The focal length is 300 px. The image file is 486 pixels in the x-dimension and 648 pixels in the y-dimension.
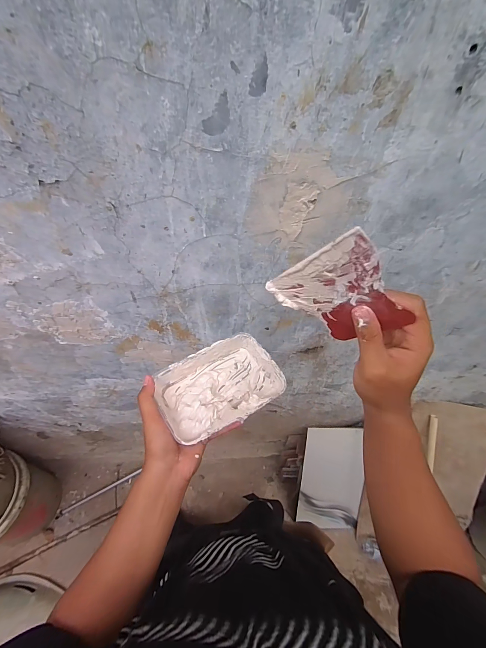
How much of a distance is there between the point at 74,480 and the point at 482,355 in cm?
166.5

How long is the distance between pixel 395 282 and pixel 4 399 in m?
0.965

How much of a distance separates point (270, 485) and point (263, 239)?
4.346 ft

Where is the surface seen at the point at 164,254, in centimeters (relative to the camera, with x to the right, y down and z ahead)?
(-10.9, -9.7, 41.5)

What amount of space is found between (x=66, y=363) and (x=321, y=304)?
594 mm

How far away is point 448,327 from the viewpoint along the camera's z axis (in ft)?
2.053

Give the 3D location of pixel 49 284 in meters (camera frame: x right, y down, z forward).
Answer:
(-0.294, -0.060, 0.452)

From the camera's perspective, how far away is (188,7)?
0.222 meters

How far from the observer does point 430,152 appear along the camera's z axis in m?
0.320

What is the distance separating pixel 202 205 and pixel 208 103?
4.15 inches

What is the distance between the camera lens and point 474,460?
1.107 metres

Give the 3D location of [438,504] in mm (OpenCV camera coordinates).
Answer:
(211, 195, 321)

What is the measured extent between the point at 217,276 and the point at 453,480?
1.305m

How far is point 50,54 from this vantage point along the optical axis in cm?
23.9

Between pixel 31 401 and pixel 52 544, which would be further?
pixel 52 544

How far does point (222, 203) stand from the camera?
1.171 feet

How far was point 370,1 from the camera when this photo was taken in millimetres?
224

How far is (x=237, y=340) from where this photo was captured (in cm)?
46.3

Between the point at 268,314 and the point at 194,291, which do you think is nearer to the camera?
the point at 194,291

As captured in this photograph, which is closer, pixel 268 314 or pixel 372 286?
pixel 372 286

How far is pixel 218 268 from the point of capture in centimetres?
44.5

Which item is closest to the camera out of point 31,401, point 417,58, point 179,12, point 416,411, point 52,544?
point 179,12

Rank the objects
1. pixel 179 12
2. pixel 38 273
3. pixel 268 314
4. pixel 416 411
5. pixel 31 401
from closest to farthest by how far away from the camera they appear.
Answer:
1. pixel 179 12
2. pixel 38 273
3. pixel 268 314
4. pixel 31 401
5. pixel 416 411
